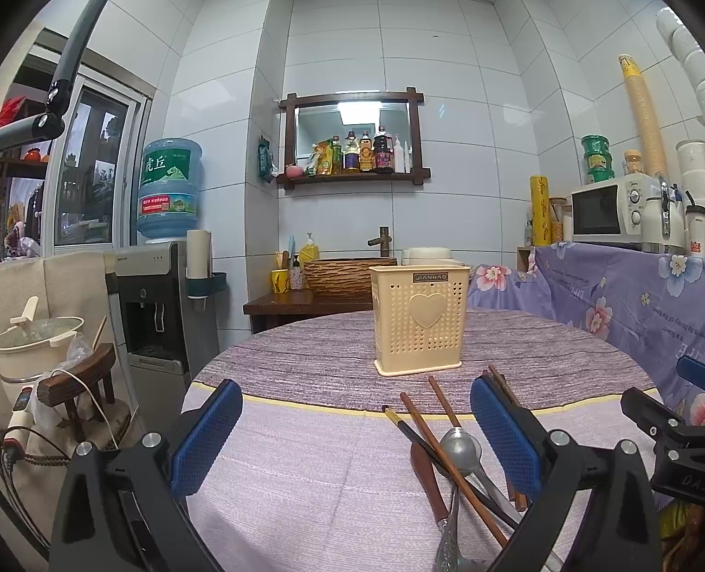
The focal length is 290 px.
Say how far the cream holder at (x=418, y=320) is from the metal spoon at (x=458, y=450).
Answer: About 208 mm.
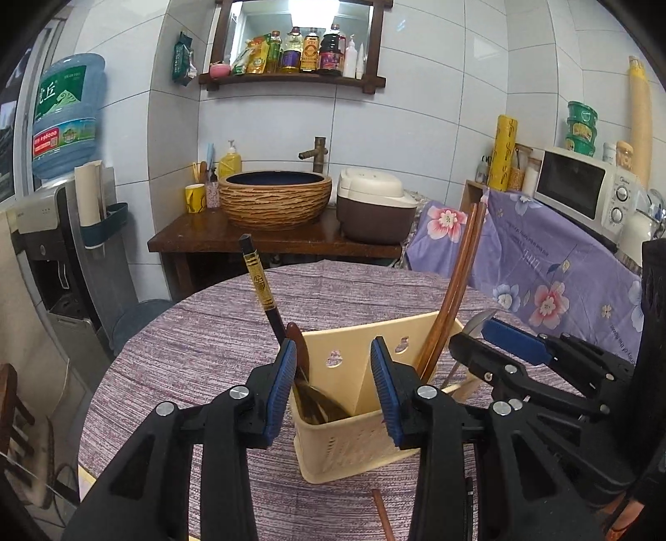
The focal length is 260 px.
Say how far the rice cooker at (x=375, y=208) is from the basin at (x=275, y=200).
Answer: About 269 mm.
